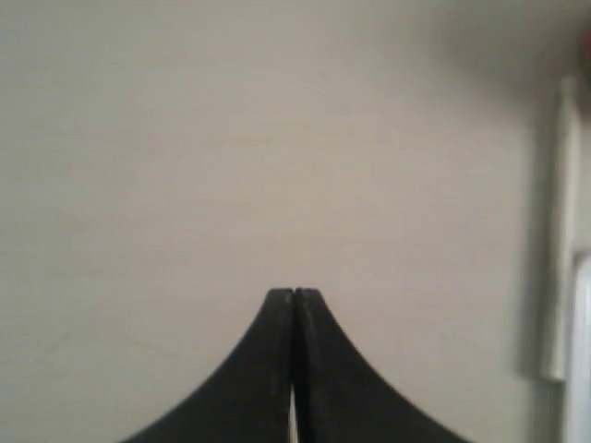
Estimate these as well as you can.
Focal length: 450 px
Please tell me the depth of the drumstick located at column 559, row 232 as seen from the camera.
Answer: Roughly 321 mm.
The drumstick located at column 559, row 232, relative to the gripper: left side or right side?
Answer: My answer: right.
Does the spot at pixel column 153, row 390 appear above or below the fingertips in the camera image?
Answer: The spot at pixel column 153, row 390 appears below the fingertips in the camera image.
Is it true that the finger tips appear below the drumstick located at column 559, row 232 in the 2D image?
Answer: Yes.
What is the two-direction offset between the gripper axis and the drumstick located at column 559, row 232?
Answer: Go 184 mm to the right and 61 mm down.
